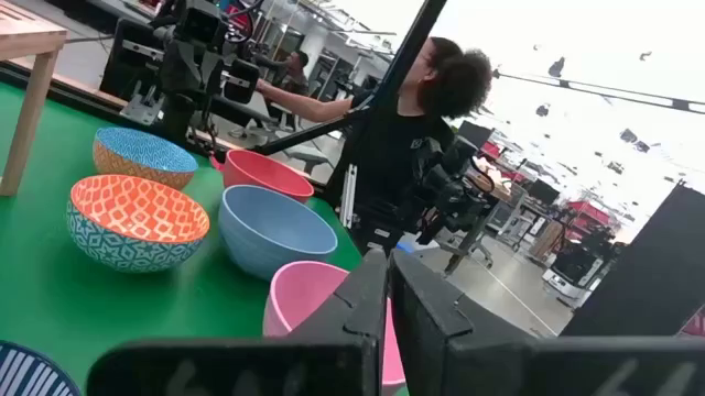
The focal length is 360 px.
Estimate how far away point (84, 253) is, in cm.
32.5
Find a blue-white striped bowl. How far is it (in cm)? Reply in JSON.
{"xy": [33, 375], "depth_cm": 17.3}
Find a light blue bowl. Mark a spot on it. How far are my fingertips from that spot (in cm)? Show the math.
Where the fingertips would meet: at (388, 264), depth: about 11.0 cm
Light blue bowl: at (302, 234), depth: about 50.7 cm
Forward = object depth - fingertip depth = 50.7 - 11.0 = 39.7 cm
Right of the fingertips: about -8.6 cm
Down from the fingertips: about 2.8 cm
Total distance = sqrt(forward^2 + right^2 + down^2) = sqrt(39.7^2 + (-8.6)^2 + 2.8^2) = 40.7 cm
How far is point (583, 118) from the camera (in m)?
3.49
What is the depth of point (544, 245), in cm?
360.4
